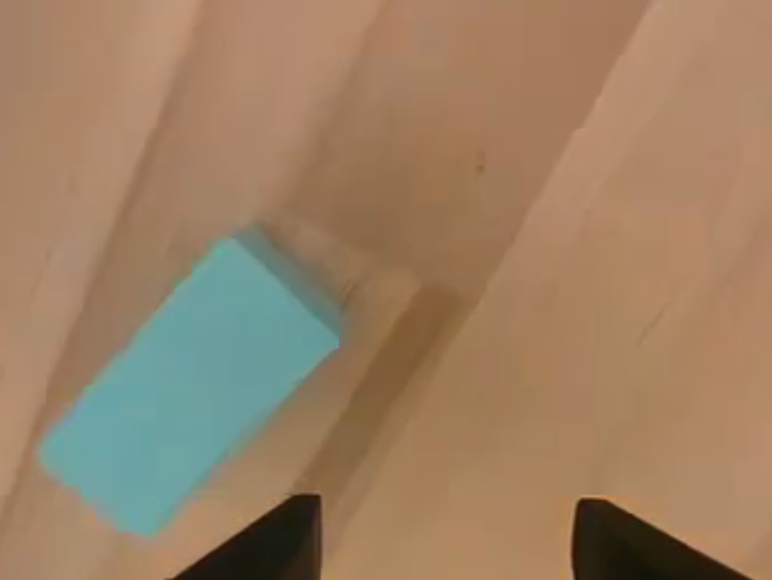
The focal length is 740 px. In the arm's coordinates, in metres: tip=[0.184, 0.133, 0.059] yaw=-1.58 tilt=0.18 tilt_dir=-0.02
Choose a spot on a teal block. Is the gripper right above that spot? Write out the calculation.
Teal block: at (188, 383)
Spot straight below the gripper: (423, 425)
Gap right in the image ≈ -0.049 m
Gap up in the image ≈ 0.016 m
Image right, in the arm's axes = (cos(yaw), sin(yaw)) = (cos(-1.58), sin(-1.58)) = (-0.009, -1.000)
Image up, in the arm's axes = (-sin(yaw), cos(yaw)) = (1.000, -0.009)
Move = gap right × image right + gap up × image up = -0.049 × (-0.009, -1.000) + 0.016 × (1.000, -0.009) = (0.016, 0.049) m
Goal = tip + move = (0.184, 0.133) + (0.016, 0.049) = (0.200, 0.182) m
Length of the move = √(0.016² + 0.049²) = 0.052 m
Lined up (within 0.02 m)? 0.052 ≥ 0.02, so no
